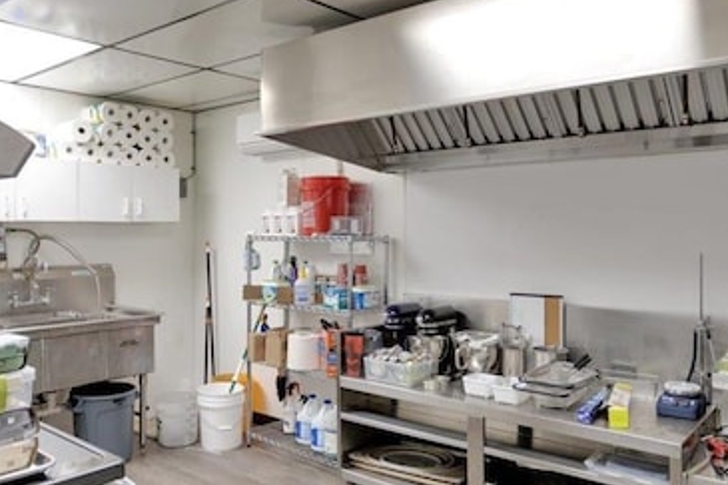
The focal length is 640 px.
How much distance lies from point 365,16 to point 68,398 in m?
3.04

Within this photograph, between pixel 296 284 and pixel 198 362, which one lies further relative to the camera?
pixel 198 362

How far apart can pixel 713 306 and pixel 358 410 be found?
5.93 feet

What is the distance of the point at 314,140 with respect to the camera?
3.35m

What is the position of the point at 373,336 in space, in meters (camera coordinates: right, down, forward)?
(0.05, 0.52, 3.49)

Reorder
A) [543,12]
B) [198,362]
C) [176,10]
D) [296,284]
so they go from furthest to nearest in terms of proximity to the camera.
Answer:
[198,362], [296,284], [176,10], [543,12]

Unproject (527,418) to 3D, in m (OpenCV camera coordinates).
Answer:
(0.69, 0.75, 2.71)

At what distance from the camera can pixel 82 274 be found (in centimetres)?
452

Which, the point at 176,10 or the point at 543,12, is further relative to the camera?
the point at 176,10

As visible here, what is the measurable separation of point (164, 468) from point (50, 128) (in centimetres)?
240

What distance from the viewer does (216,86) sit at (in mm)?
4278

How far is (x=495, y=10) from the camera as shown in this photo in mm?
2441

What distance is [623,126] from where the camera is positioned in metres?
2.87

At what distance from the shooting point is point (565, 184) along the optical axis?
3205mm

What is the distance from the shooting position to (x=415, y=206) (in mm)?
3790

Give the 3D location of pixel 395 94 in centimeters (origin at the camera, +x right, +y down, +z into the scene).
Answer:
(13, -61, 272)

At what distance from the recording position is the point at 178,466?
156 inches

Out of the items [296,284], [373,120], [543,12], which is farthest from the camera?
[296,284]

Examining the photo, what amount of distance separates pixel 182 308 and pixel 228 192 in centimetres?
104

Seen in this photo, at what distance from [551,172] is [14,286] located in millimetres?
3460

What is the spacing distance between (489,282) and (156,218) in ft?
8.23

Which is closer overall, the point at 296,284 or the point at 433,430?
the point at 433,430

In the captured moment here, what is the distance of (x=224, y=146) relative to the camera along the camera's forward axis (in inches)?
195
